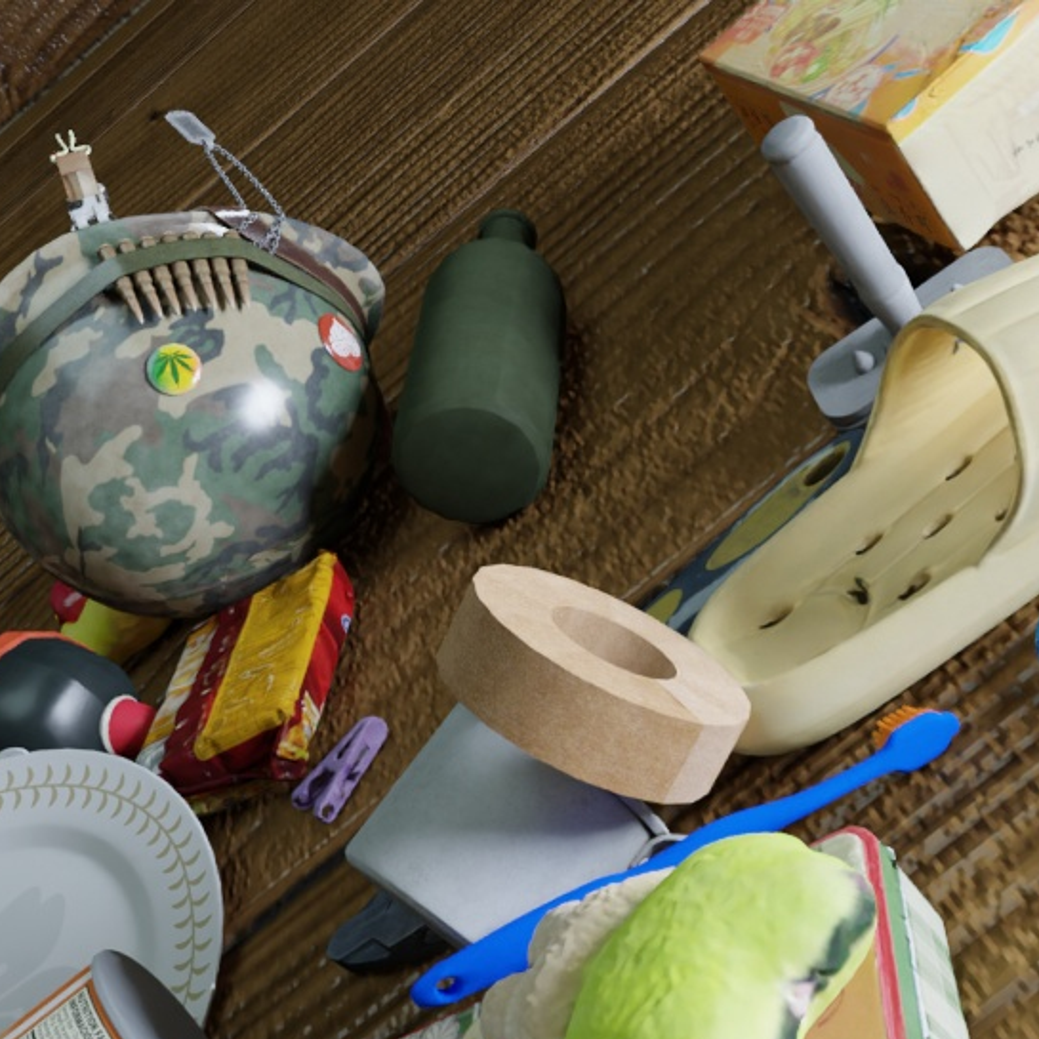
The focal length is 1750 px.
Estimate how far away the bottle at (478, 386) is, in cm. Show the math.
Opposite edges: (518, 211), (456, 521)
Real size ≈ 15.2 cm
Size in pixels = sqrt((518 - 456)^2 + (521 - 211)^2) = 316 px
Depth = focal length * real size / size in pixels = 1750 * 15.2 / 316 = 84.2 cm
